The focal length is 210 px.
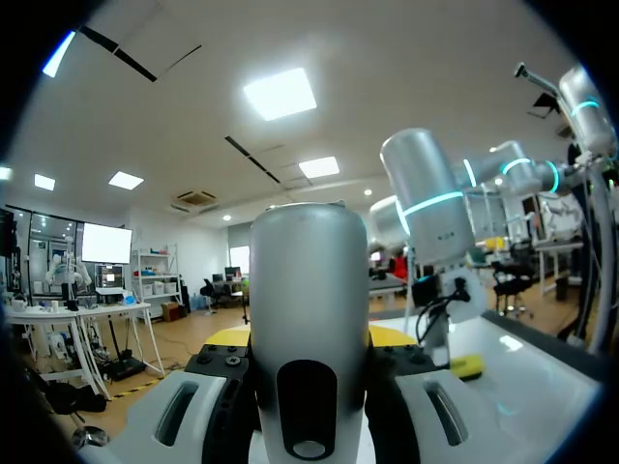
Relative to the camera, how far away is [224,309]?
4.720 metres

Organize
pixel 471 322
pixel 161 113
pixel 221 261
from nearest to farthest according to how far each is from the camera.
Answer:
pixel 471 322
pixel 161 113
pixel 221 261

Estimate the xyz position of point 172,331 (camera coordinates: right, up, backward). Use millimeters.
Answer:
(-2458, -1595, -2664)

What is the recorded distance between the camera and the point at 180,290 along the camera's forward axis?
156.24 inches

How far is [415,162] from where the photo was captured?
235 millimetres

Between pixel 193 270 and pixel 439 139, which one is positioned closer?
pixel 439 139

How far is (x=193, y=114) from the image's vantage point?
1615mm

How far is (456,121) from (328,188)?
9.442ft

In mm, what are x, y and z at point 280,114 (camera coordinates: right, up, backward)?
(-369, 1337, -1883)

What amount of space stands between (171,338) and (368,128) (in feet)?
13.753

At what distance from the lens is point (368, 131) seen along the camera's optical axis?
96.71 inches

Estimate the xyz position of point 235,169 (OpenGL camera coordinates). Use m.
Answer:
(-1.289, 1.137, -3.040)

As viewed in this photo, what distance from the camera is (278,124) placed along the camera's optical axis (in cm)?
214.3

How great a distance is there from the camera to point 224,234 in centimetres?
585.4

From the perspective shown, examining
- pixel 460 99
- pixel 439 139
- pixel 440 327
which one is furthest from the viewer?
pixel 439 139

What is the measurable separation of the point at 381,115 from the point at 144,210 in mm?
5066

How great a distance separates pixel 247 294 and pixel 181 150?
2.086 meters

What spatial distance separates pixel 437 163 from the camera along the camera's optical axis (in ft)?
0.737

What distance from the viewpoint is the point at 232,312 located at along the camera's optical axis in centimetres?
437.5

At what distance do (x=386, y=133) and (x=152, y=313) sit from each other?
17.886 feet

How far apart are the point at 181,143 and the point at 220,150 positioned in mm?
575

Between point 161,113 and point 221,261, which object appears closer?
point 161,113

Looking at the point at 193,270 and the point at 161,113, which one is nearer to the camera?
the point at 161,113
